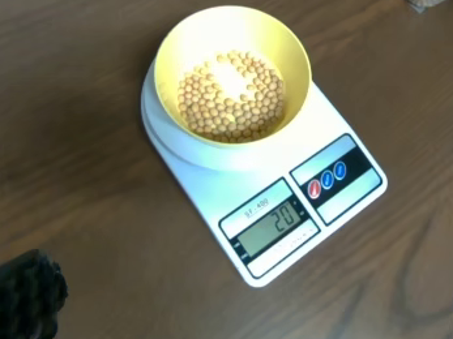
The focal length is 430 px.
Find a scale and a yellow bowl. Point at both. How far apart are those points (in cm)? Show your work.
Scale: pixel (277, 198), depth ≈ 35.3 cm
Yellow bowl: pixel (227, 29), depth ≈ 35.8 cm
Offset in the image plane ≈ 14.8 cm
Depth offset = 35.8 − 35.3 = 0.5 cm
Distance = √(offset in the image plane² + depth offset²) = √(14.8² + 0.5²) = 14.8 cm
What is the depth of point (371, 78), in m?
0.433
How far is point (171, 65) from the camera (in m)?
0.340
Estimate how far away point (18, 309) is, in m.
0.082
